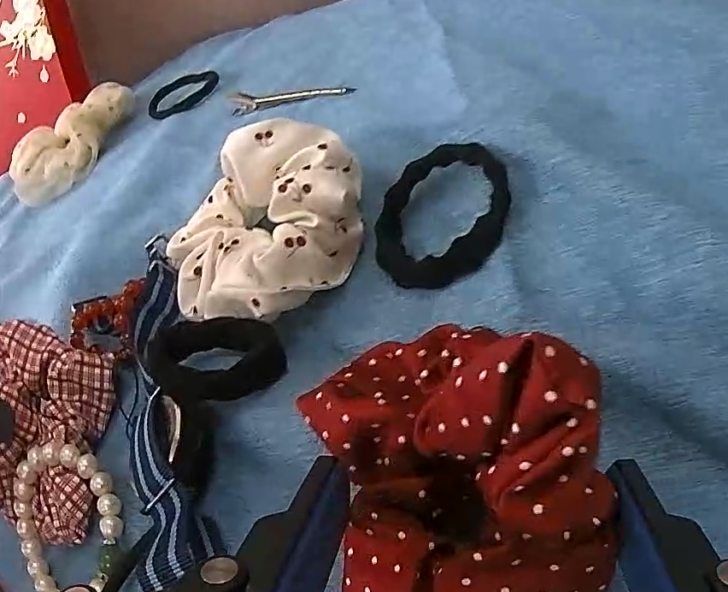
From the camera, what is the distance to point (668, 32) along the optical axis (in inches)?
8.61

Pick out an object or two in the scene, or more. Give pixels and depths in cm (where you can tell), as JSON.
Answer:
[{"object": "red polka-dot scrunchie", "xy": [475, 494]}, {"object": "white cherry-print scrunchie", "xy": [274, 220], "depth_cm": 19.4}]

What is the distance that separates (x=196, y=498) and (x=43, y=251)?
0.737 ft

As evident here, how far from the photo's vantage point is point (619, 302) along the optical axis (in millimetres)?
145

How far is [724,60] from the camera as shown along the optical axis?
193mm

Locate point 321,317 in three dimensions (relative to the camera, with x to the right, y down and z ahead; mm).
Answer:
(-15, 8, 189)

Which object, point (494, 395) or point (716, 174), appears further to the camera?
point (716, 174)

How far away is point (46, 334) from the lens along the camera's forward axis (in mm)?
207

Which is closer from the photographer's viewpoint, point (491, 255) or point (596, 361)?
point (596, 361)

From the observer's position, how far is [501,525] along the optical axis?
0.089m

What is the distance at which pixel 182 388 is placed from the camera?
0.567 feet

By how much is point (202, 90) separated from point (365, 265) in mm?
223

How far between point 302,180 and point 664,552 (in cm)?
16.5

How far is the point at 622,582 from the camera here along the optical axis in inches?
4.00

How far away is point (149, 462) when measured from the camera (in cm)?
15.9

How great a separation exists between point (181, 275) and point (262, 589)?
0.157 meters

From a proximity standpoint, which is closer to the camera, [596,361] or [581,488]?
[581,488]

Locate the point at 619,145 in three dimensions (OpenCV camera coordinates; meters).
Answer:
(0.097, -0.061, 0.182)
